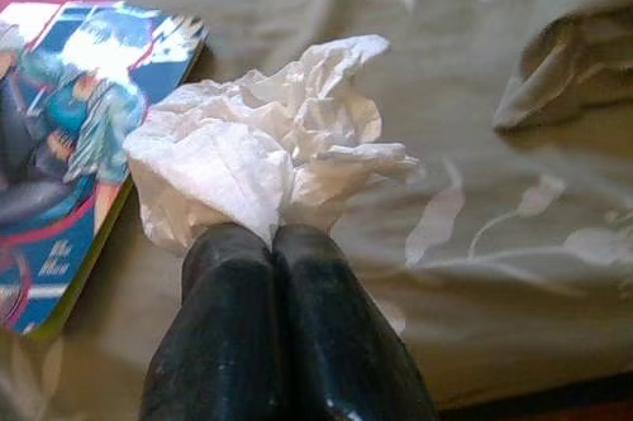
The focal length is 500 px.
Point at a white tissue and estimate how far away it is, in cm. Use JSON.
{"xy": [261, 152], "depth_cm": 11.5}
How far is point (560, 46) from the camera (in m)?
0.257
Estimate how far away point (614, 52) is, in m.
0.262
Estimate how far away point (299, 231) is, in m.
0.085
